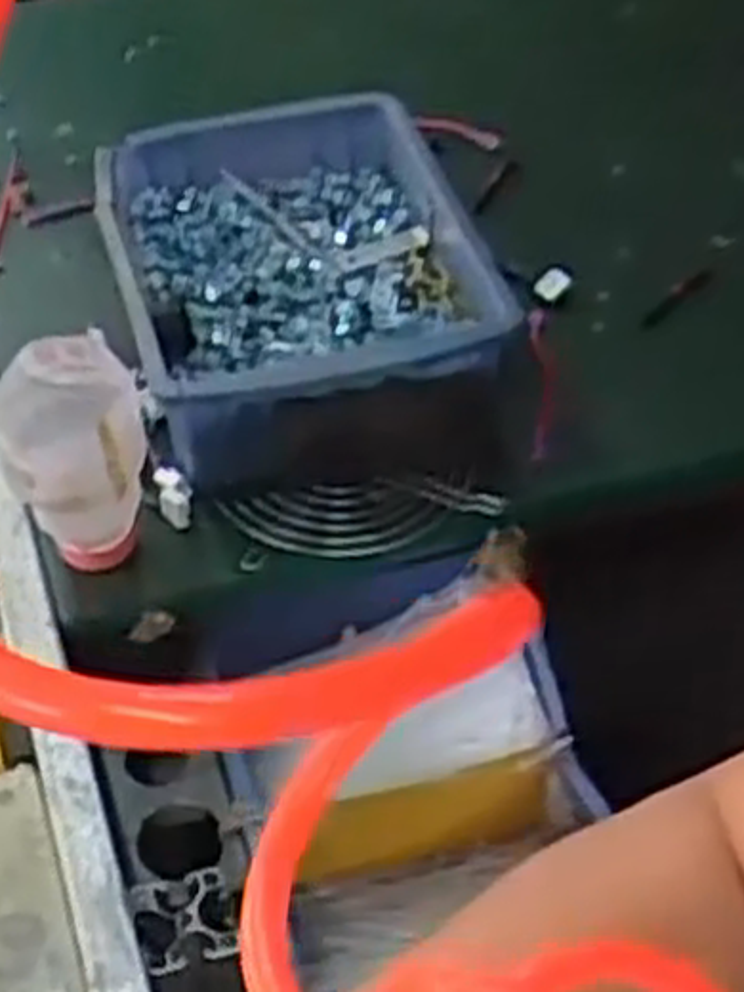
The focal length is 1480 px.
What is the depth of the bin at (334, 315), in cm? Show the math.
Edge pixels: (124, 307), (525, 310)
Actual span: about 21.7 cm
Span in the image = sqrt((525 - 124)^2 + (310 - 307)^2) = 401 px
Distance from the camera = focal length * actual span / span in the image = 1480 * 21.7 / 401 = 80.1 cm
